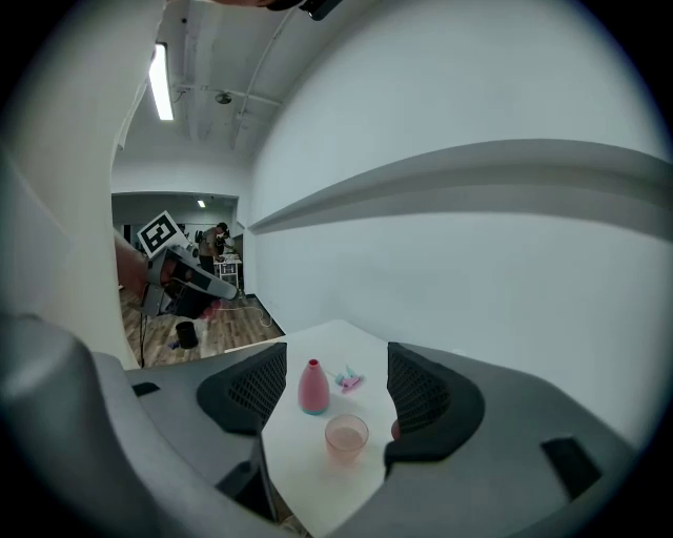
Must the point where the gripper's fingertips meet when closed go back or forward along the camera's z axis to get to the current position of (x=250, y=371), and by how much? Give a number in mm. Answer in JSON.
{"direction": "back", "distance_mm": 50}

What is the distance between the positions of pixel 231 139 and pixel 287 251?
9.608 feet

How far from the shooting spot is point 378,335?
0.743 metres

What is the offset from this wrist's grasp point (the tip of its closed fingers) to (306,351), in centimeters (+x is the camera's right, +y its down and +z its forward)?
(-10.5, 28.2, 48.0)

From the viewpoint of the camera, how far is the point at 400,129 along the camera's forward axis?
43.7cm

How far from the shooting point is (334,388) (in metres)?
0.413

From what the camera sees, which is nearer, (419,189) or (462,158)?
(462,158)

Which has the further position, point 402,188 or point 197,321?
point 197,321

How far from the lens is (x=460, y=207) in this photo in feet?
1.470

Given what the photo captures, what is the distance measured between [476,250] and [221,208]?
228.63 inches

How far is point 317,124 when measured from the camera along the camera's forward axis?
847mm

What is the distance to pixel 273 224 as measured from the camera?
77.44 inches

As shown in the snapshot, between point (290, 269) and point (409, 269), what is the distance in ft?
3.932

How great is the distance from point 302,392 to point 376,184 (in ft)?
2.742

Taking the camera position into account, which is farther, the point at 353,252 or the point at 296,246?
the point at 296,246

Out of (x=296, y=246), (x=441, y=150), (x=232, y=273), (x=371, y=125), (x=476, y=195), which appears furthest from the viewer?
(x=232, y=273)

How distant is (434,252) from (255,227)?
9.238 feet

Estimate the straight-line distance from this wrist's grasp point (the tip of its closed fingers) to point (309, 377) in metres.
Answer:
0.297

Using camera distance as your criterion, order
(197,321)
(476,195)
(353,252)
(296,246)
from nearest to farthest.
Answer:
(476,195)
(353,252)
(296,246)
(197,321)

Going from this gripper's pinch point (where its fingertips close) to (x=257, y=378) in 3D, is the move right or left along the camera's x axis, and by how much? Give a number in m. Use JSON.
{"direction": "left", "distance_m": 0.029}

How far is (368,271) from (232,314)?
2.511 meters

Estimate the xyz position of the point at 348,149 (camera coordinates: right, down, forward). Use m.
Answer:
(0.063, -0.544, 0.641)

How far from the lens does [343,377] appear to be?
43.4 centimetres

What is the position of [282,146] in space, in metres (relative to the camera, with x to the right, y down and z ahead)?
(-0.527, -1.214, 1.341)

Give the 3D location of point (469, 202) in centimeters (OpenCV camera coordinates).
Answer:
(45.1, -21.8, 42.1)

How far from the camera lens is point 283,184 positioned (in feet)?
4.202

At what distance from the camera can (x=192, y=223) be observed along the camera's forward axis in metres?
3.839
